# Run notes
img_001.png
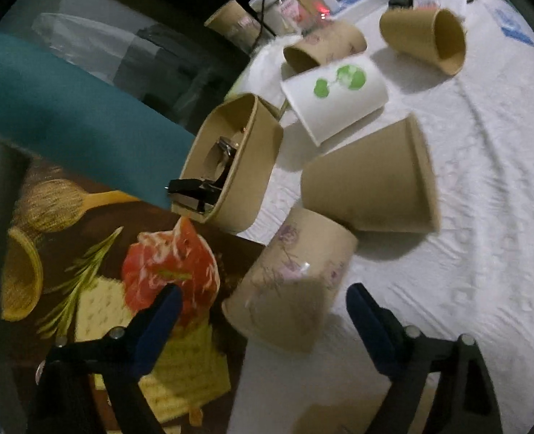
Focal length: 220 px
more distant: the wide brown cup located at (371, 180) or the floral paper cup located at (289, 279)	The floral paper cup.
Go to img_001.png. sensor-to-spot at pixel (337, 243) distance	137 millimetres.
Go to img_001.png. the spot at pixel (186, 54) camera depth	761 millimetres.
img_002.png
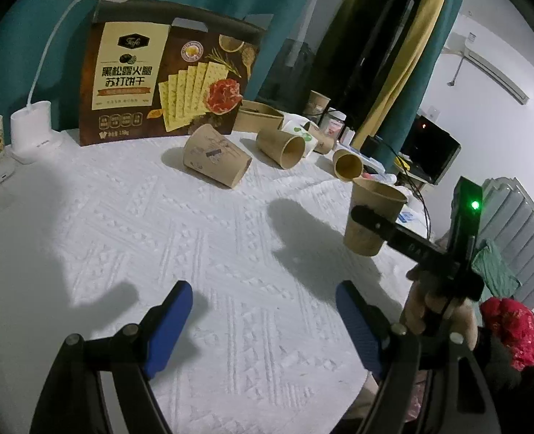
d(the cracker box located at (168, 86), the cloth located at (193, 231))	271 millimetres.
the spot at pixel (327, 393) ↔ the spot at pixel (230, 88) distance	505 millimetres.
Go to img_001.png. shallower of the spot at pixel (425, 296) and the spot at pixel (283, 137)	The spot at pixel (425, 296).
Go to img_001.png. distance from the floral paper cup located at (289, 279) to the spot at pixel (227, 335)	103 millimetres.
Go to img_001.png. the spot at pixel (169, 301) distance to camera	94 millimetres.
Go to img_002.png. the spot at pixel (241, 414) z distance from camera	116 millimetres.
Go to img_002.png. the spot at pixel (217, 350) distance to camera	153 millimetres.
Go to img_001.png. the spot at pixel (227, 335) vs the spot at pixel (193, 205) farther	The spot at pixel (193, 205).
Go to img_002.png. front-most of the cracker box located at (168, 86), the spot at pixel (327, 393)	The spot at pixel (327, 393).
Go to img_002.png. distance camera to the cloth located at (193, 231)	239 millimetres.
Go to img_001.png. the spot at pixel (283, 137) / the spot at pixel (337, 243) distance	168 millimetres.
